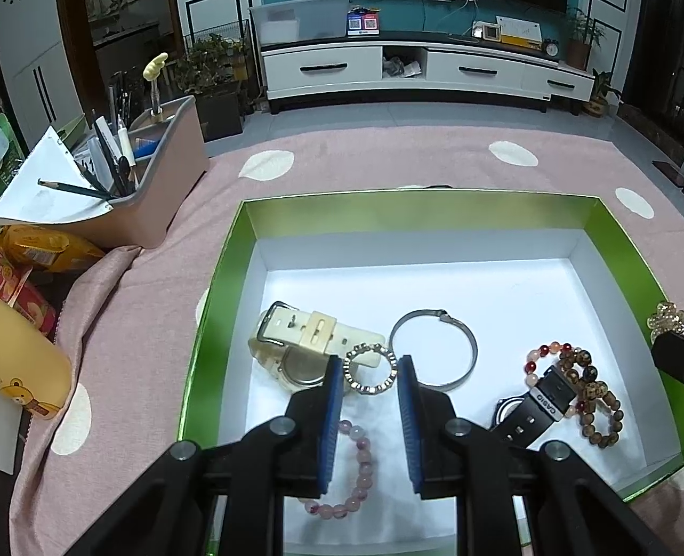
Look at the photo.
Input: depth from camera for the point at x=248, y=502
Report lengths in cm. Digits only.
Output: 5.3
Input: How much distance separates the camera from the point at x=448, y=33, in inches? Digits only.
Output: 58.2
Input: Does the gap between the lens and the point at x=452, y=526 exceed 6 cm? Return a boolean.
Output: True
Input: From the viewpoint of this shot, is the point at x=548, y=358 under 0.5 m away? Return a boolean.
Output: True
